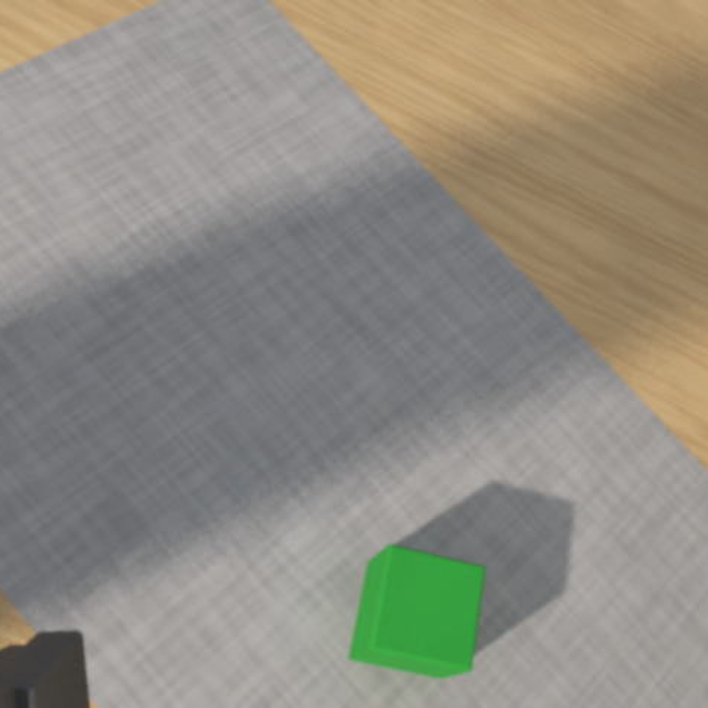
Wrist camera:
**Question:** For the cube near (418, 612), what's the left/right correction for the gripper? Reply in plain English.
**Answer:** About 13 mm to the left, I think.

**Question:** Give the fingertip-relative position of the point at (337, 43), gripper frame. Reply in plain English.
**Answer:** 53 mm to the left, 144 mm up and 293 mm forward, relative to the hand.

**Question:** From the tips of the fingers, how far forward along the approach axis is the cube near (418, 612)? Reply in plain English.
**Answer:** It's 146 mm.

